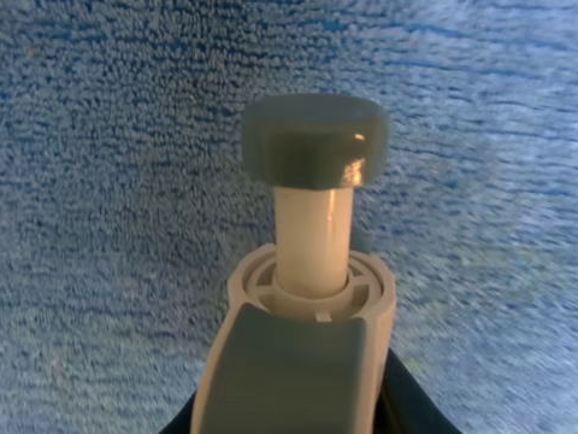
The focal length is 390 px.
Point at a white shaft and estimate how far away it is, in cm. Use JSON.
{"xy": [312, 211], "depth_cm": 7.3}
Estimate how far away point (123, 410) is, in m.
0.15
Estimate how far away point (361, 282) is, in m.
0.08
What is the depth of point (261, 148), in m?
0.07
